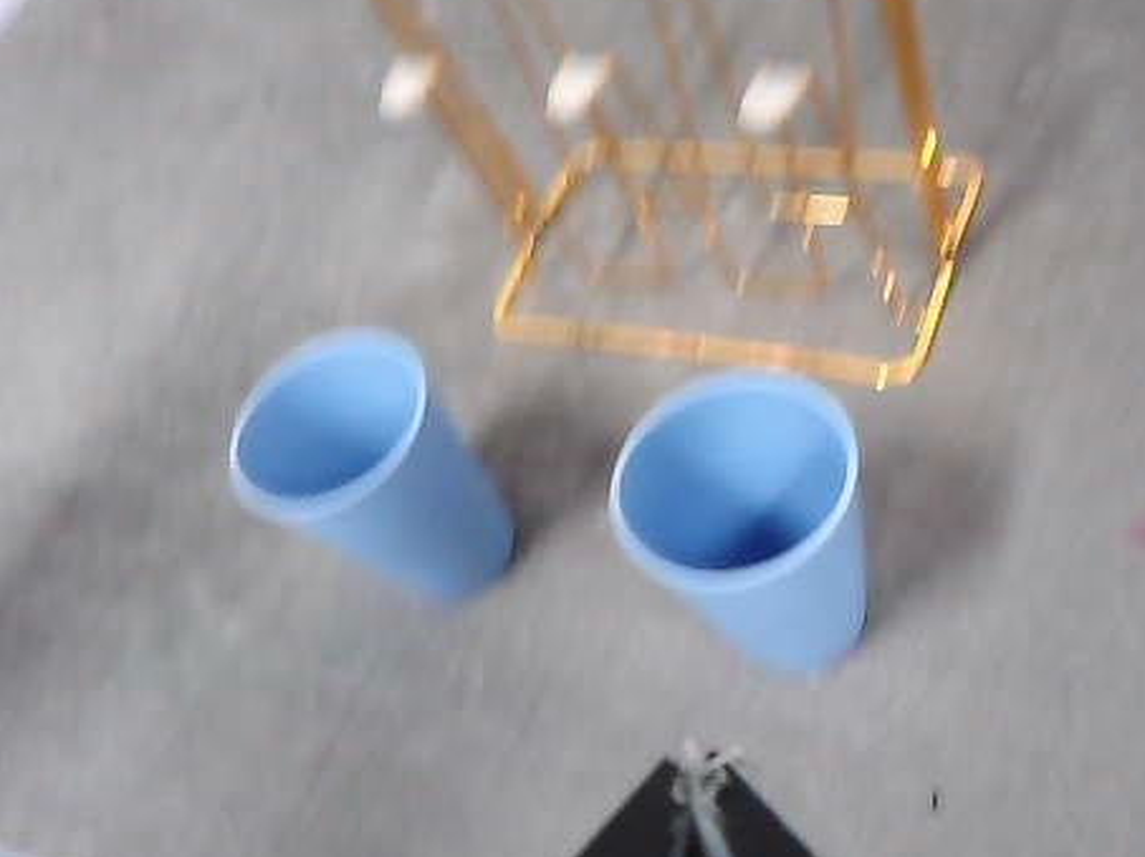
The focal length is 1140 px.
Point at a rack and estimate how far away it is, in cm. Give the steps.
Location: (711, 193)
Edge pixels: (471, 175), (984, 175)
Apparent span = 984 - 471 = 513 px
Real span ~ 24.2 cm
Depth = focal length * real span / apparent span = 1140 * 24.2 / 513 = 53.8 cm
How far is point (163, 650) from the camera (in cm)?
54.3
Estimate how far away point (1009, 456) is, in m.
0.467
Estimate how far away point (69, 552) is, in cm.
59.1
